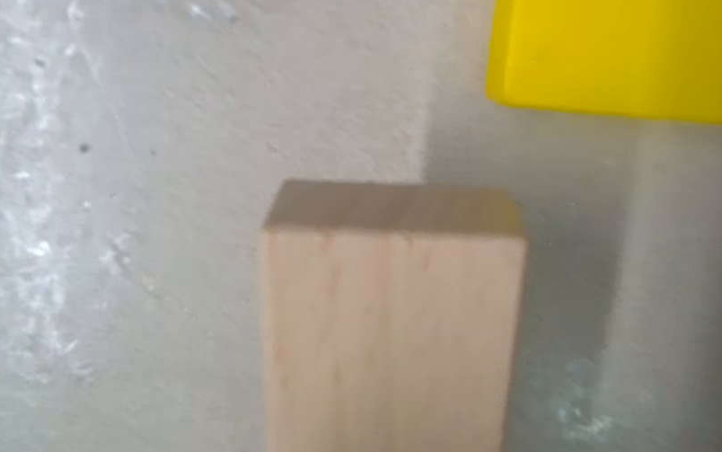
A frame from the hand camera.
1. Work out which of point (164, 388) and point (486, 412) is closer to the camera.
point (486, 412)
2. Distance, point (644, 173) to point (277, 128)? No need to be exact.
approximately 68 millimeters
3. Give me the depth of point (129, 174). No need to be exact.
approximately 111 millimeters
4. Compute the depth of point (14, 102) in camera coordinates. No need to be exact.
approximately 108 millimeters
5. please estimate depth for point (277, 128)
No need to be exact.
approximately 108 millimeters
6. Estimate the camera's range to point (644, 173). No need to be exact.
approximately 110 millimeters
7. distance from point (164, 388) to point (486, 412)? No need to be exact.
approximately 72 millimeters
